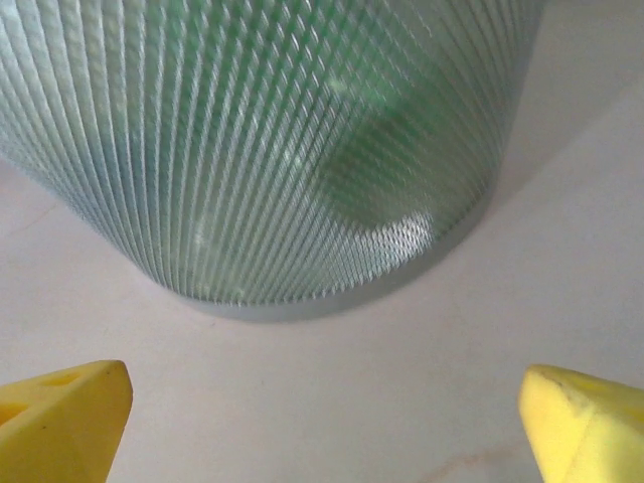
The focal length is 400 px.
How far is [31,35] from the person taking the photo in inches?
2.93

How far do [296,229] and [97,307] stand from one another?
13.5 cm

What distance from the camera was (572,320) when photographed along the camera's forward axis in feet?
0.460

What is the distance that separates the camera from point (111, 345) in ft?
0.592

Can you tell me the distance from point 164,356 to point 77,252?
3.98 inches

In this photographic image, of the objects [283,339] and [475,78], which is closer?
[475,78]

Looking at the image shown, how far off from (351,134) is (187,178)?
0.043 meters

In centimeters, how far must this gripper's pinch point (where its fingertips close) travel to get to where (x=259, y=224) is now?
4.8

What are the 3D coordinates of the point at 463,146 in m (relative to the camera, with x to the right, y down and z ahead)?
(0.045, -0.030, 0.123)

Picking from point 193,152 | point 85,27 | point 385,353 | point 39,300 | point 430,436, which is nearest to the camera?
point 85,27

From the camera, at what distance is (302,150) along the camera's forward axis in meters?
0.094

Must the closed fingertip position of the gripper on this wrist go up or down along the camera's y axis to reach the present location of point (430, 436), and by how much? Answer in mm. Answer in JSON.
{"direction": "down", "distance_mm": 30}

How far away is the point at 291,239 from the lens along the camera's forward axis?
12.3cm

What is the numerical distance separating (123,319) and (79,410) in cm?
12.1

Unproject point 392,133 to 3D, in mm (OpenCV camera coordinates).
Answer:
(18, -27, 99)

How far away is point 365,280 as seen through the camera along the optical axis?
0.150m

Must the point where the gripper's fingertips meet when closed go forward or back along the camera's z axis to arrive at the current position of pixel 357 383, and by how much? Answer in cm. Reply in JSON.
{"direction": "forward", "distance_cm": 5.0}

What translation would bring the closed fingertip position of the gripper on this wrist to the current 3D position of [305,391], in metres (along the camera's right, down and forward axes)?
(-0.007, 0.022, 0.053)

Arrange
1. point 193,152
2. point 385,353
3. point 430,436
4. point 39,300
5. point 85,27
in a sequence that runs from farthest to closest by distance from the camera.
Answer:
point 39,300
point 385,353
point 430,436
point 193,152
point 85,27

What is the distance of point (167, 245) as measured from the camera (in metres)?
0.135

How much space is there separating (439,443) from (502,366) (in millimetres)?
34

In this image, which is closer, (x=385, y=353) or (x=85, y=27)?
(x=85, y=27)

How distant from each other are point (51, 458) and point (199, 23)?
81 mm

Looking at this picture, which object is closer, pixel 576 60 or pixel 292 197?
pixel 292 197

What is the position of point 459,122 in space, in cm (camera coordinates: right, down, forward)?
(4.0, -3.4, 11.3)

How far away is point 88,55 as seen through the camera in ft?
0.246

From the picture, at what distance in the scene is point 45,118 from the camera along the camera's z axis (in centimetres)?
9.4
